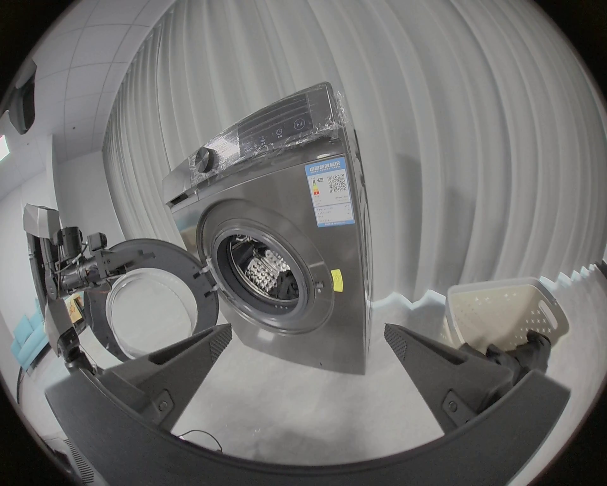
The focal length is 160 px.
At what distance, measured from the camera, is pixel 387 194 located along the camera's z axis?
0.63m

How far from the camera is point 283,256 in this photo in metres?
0.37

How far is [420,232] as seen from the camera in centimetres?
58.8

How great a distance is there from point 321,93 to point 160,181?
1559 millimetres

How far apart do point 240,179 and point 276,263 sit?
0.52 meters

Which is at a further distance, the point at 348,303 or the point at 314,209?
the point at 348,303

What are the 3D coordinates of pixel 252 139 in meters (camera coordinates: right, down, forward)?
(-0.096, -0.190, 0.266)

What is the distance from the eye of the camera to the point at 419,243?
0.61m

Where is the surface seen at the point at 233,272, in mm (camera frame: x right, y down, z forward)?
(-258, 111, 567)

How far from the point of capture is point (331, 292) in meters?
0.37

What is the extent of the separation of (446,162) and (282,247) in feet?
2.31

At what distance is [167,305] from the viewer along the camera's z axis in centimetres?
39.3

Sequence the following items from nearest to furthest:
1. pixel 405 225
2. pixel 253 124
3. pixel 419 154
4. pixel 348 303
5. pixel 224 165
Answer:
pixel 253 124
pixel 224 165
pixel 348 303
pixel 419 154
pixel 405 225

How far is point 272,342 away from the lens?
1.936 feet

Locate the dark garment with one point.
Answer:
(512, 358)

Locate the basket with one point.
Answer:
[500,297]

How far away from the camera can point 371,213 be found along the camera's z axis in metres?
0.64

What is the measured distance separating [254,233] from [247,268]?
1.460 ft

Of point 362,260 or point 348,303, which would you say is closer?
point 362,260
